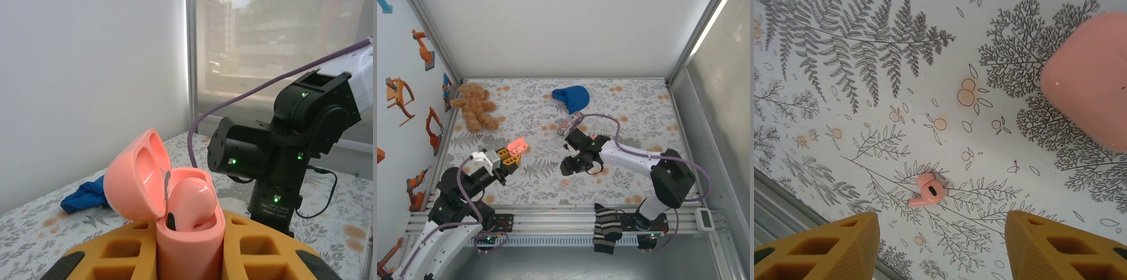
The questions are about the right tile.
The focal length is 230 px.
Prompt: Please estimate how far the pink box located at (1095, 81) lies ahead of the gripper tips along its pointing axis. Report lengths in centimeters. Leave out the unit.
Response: 3.0

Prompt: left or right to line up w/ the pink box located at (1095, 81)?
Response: right

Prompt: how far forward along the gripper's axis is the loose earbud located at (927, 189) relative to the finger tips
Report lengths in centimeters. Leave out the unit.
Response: 5.3

